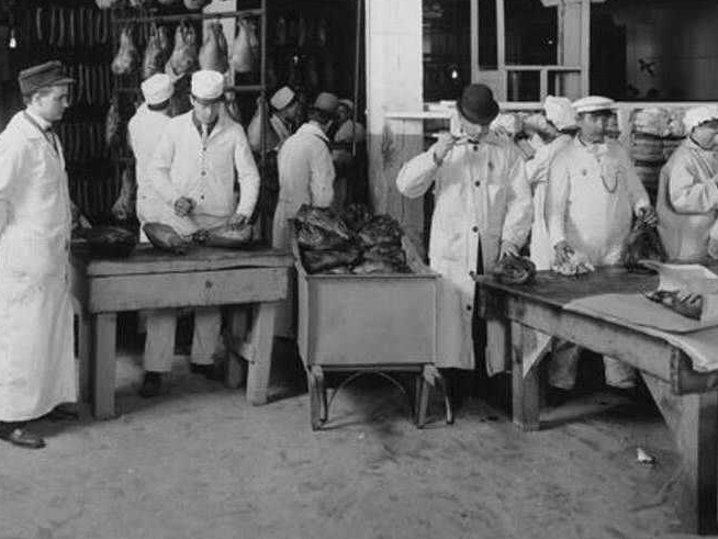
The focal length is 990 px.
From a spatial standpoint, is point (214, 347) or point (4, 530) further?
point (214, 347)

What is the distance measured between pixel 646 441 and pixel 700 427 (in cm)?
132

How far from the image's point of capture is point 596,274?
5564mm

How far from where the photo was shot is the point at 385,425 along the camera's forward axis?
568 cm

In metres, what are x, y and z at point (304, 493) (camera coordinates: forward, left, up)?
(4.70, 0.26, -1.05)

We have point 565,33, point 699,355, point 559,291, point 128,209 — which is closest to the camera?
point 699,355

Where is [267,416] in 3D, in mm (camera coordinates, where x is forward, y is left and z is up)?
(5876, 540, -866)

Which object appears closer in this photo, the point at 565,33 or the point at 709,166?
the point at 709,166

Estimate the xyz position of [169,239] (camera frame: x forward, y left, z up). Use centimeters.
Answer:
(592, 113, 18)

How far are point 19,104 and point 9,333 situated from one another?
11363 mm

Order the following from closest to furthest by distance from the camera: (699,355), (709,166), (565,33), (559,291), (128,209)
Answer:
(699,355)
(559,291)
(709,166)
(128,209)
(565,33)

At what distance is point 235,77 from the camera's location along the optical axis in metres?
10.0

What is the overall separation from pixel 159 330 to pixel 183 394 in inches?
19.0

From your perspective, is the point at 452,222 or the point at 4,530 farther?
the point at 452,222

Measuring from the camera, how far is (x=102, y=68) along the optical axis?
1221cm

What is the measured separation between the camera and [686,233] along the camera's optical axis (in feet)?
21.6

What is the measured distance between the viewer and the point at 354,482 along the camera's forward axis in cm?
483

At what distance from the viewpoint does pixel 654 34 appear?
18.2 m

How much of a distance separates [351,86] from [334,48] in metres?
0.49

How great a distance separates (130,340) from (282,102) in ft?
8.71

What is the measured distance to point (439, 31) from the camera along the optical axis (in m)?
16.8

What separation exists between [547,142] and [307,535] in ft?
15.5

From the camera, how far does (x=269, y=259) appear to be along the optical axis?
5937 millimetres
